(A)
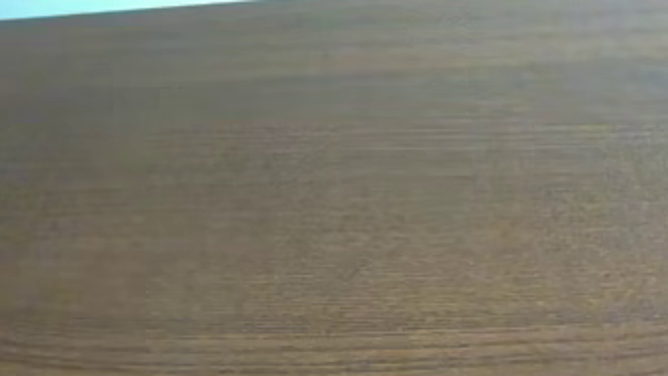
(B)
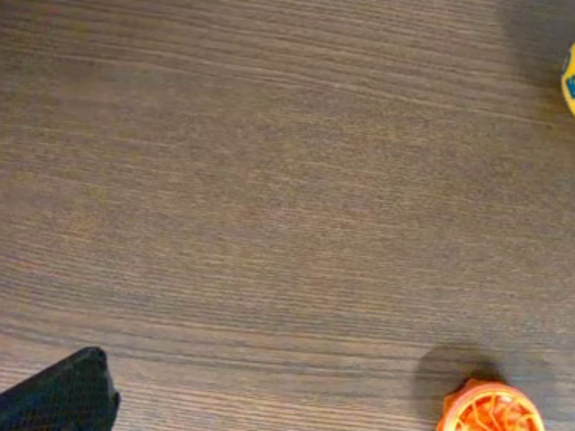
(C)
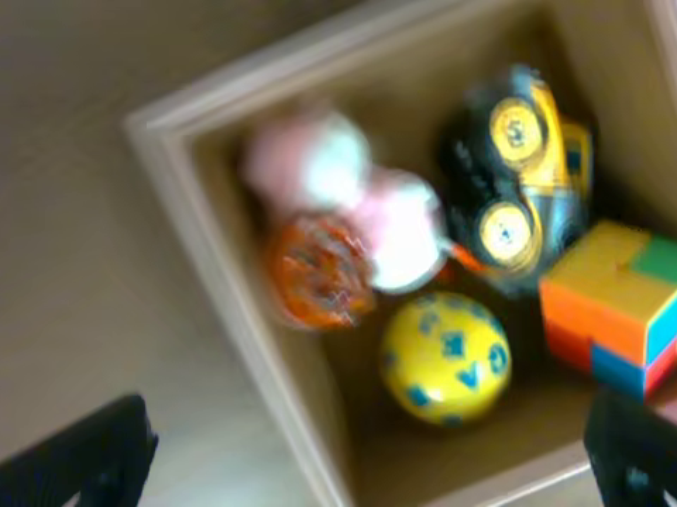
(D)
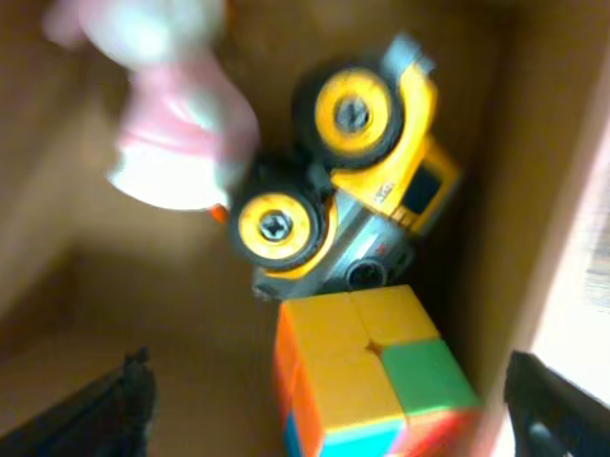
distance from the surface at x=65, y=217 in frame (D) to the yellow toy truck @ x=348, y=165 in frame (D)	15.7 cm.
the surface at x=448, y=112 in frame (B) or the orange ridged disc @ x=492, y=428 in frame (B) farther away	The surface at x=448, y=112 in frame (B).
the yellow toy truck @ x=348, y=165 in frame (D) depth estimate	13.7 cm.
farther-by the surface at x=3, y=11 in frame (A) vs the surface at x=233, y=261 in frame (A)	31.3 cm.
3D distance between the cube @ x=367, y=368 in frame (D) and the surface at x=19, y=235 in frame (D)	16.2 cm.
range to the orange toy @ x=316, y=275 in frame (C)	20.7 cm.
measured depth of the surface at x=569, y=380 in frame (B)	26.6 cm.
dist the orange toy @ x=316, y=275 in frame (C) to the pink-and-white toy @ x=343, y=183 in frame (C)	4.4 cm.
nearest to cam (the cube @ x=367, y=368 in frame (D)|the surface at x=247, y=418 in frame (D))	The cube @ x=367, y=368 in frame (D).
